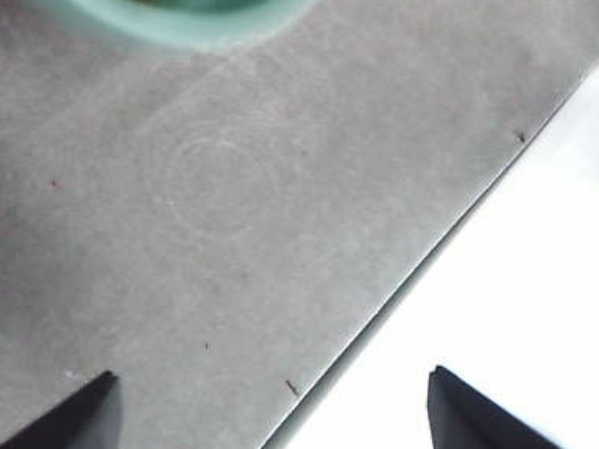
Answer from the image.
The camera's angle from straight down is 31°.
